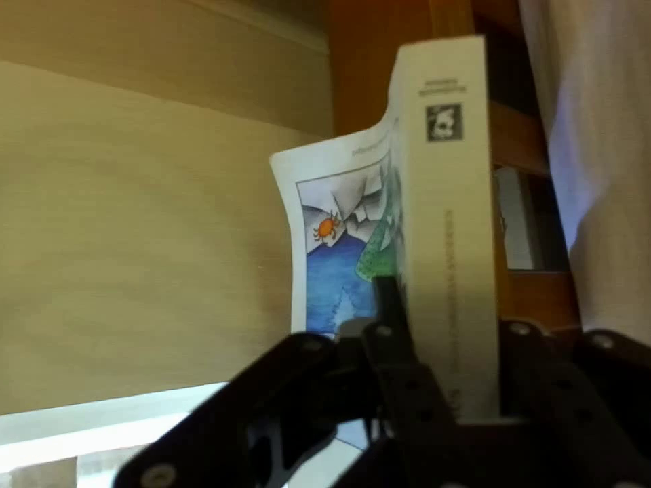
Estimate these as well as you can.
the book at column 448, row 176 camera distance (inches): 4.9
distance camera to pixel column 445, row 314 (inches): 5.0
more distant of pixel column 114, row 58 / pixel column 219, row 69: pixel column 219, row 69
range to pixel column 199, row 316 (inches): 9.3
